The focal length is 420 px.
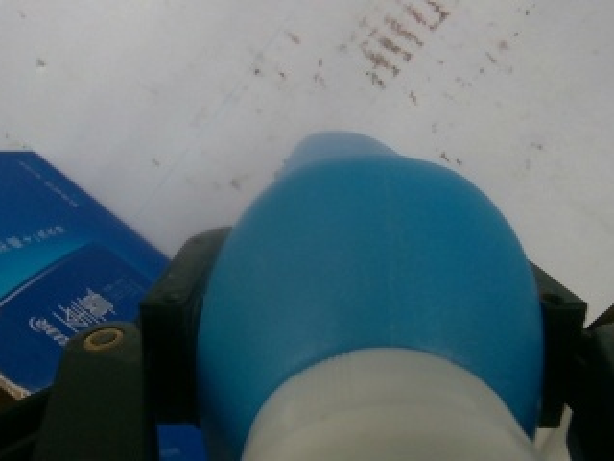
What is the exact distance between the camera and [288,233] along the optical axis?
0.244ft

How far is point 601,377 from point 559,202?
0.255 metres

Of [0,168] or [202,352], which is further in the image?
[0,168]

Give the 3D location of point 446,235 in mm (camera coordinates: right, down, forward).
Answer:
(25, 1, 74)

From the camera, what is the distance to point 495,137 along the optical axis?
0.912ft

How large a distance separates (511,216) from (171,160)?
0.787ft

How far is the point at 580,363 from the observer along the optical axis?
7.5cm

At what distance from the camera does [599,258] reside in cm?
29.1

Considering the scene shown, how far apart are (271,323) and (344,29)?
0.249 m

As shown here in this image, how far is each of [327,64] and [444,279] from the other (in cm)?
23.5

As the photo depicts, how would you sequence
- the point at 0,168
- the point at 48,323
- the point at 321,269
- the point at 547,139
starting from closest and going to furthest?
the point at 321,269, the point at 48,323, the point at 0,168, the point at 547,139

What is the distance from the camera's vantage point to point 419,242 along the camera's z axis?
72 mm

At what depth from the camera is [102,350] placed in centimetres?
6.7

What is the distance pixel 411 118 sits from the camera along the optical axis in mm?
278

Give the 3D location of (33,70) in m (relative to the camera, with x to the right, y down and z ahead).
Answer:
(-0.191, -0.112, 0.285)

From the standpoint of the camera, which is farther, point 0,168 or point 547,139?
point 547,139

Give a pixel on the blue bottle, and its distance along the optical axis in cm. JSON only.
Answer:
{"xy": [369, 279], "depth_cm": 6.8}

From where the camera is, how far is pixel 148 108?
0.286 metres
